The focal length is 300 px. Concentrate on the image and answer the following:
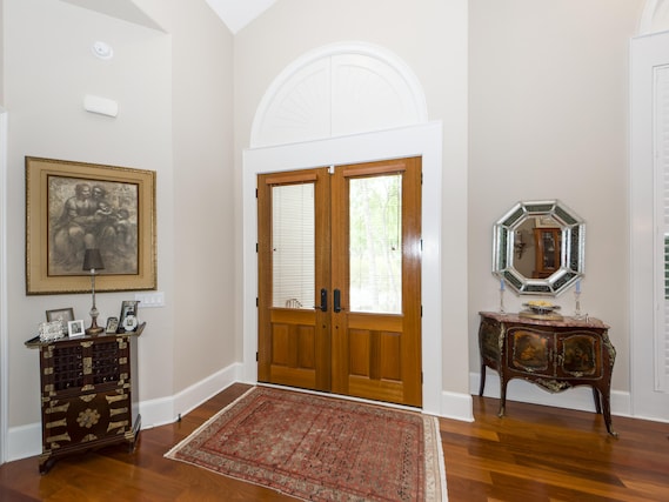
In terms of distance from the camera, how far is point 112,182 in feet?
8.69

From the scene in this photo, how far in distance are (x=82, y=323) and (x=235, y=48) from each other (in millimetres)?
3466

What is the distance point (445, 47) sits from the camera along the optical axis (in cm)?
290

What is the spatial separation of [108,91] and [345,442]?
3.64 meters

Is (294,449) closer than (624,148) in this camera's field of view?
Yes

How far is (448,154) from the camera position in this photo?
115 inches

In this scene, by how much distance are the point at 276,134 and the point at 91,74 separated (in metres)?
1.72

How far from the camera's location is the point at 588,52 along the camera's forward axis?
3.01 m

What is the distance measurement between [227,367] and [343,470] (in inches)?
78.3

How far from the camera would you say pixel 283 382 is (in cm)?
349

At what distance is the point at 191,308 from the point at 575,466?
3493 mm

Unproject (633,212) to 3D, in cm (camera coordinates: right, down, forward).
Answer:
(282, -37, 288)

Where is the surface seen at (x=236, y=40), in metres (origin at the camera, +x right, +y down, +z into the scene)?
(-1.22, -2.62, 3.73)

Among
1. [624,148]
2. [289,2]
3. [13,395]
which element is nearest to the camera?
[13,395]

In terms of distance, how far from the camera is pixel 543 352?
2735 mm

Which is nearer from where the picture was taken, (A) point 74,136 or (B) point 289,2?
(A) point 74,136

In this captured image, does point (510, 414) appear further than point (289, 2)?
No

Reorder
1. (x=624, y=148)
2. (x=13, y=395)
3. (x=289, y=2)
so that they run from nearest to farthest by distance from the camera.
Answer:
1. (x=13, y=395)
2. (x=624, y=148)
3. (x=289, y=2)

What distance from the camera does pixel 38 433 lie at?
7.78ft

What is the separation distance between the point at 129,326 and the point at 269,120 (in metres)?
2.60

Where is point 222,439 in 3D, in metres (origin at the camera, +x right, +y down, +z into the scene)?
(-0.94, 1.57, 2.51)

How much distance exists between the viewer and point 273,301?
3.56 metres

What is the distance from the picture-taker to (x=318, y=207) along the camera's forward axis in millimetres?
3360
